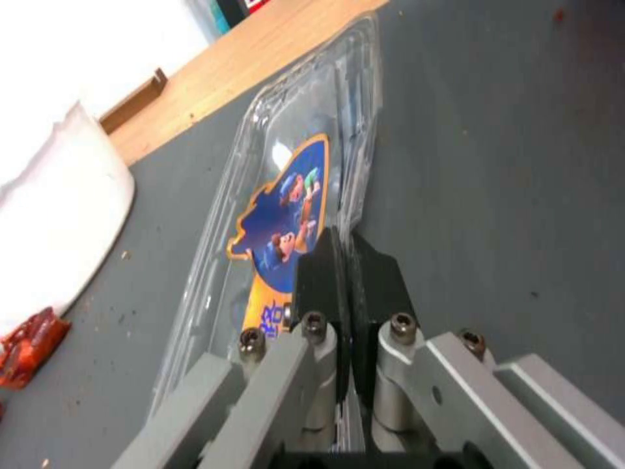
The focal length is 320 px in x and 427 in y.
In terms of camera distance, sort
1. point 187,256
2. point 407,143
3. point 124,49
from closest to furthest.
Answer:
1. point 407,143
2. point 187,256
3. point 124,49

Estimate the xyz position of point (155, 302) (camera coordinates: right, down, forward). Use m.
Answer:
(-0.117, 0.035, 0.233)

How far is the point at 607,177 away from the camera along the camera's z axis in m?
0.119

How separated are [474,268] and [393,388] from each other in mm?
63

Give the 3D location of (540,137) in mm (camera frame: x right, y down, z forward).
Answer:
(103, -35, 142)

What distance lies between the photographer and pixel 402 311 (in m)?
0.095

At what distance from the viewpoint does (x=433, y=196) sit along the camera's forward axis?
15.6cm

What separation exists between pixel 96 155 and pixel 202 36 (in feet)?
1.452

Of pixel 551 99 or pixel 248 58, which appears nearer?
pixel 551 99

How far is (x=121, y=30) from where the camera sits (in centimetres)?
50.4

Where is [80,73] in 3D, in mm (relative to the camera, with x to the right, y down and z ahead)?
(-409, -217, 548)

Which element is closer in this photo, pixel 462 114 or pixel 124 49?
pixel 462 114

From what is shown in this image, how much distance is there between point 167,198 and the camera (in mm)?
312

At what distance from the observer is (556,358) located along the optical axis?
0.329 ft

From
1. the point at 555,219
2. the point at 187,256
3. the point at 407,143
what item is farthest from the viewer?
the point at 187,256

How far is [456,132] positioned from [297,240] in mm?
95

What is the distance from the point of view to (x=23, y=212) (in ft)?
0.820

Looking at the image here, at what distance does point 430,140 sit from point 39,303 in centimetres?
32.7

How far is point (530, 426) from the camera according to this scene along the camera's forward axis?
0.058m

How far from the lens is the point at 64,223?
0.275 metres

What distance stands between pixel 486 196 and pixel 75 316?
1.093 ft

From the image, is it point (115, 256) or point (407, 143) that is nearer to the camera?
point (407, 143)

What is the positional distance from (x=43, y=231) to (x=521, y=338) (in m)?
0.337
